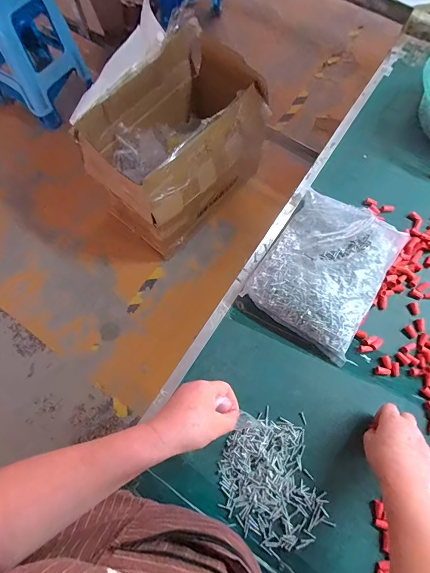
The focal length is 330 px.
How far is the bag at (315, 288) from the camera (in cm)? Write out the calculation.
Endpoints: (363, 207), (290, 331)
True size ≈ 24.9 cm
Size in pixels = √((363 - 290)² + (331 - 207)²) = 144 px
Distance = focal length × true size / size in pixels = 330 × 24.9 / 144 = 57.1 cm
